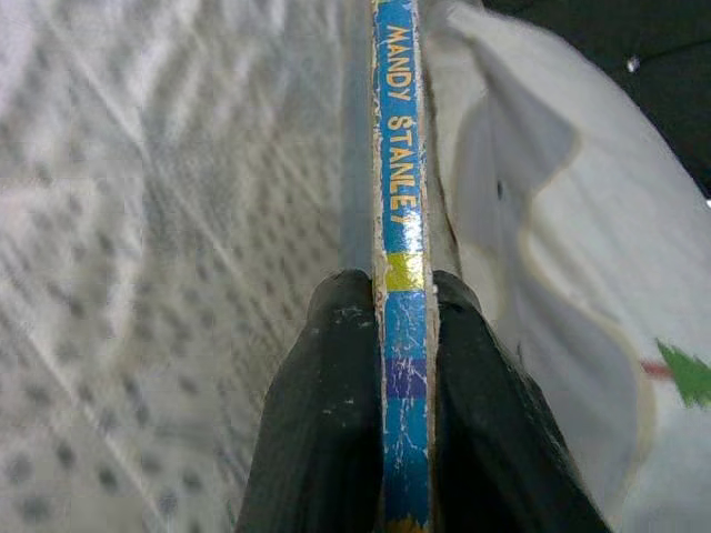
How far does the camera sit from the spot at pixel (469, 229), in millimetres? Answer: 422 millimetres
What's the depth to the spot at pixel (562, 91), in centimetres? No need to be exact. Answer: 43 centimetres
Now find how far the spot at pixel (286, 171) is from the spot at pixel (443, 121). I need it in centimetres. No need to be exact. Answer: 24 centimetres
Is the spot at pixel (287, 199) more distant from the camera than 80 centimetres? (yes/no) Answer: no
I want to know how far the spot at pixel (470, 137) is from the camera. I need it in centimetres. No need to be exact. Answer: 46 centimetres
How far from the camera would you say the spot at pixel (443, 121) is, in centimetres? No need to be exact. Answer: 50 centimetres
